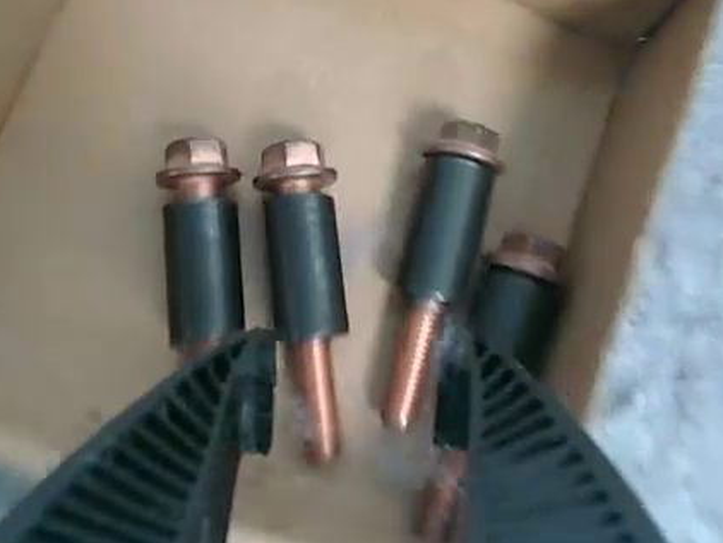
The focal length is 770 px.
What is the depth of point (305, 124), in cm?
20.0
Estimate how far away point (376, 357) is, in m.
0.19
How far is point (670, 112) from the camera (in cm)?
16.3
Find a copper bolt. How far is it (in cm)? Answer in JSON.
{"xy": [420, 331], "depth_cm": 18.1}
